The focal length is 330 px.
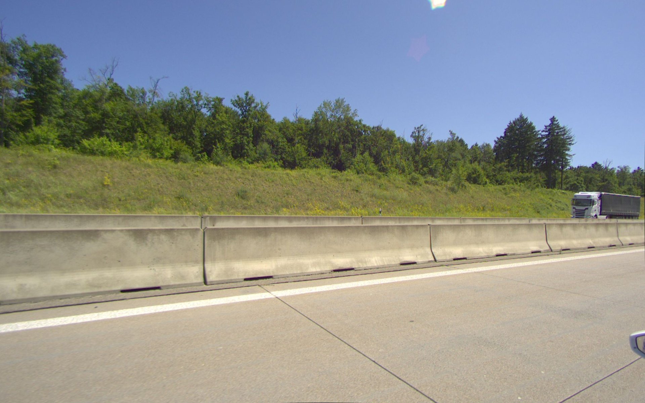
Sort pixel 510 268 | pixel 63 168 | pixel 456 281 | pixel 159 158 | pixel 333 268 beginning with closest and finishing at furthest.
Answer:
pixel 456 281, pixel 333 268, pixel 510 268, pixel 63 168, pixel 159 158

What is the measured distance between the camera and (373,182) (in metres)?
45.7

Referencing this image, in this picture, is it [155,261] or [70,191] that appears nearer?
[155,261]

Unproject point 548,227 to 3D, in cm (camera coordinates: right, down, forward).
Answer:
(837, 86, 1241)

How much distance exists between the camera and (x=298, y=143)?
65135 mm

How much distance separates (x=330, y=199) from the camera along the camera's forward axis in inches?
1494

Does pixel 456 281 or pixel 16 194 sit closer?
pixel 456 281

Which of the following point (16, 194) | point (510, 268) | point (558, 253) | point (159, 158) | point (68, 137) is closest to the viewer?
point (510, 268)

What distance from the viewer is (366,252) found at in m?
7.96

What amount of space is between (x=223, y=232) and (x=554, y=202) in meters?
74.0

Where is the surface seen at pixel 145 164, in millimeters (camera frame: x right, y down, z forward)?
(-17349, -3687, 32041)

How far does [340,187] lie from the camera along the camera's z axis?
41.3m

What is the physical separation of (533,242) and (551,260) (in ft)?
9.70

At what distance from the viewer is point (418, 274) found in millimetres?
6911

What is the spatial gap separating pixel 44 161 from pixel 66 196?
5.26m

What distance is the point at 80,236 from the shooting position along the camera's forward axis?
5193mm

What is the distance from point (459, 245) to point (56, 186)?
95.5ft

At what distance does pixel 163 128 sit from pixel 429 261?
51.9 m

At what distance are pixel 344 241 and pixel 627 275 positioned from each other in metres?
6.31

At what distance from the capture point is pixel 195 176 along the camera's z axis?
3309cm

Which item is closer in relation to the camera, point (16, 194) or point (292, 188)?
point (16, 194)

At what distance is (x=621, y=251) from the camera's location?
37.4 feet

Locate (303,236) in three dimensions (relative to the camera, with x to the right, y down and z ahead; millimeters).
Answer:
(-471, 684, 7197)
